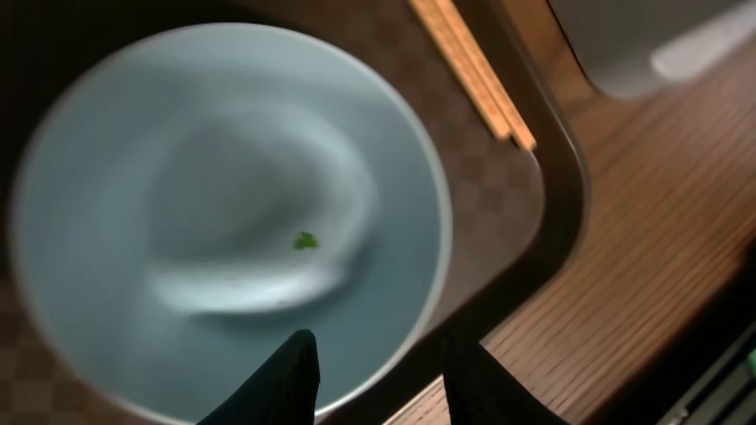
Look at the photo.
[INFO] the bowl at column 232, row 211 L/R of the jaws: Left
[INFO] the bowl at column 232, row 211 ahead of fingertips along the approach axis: 6.6 cm
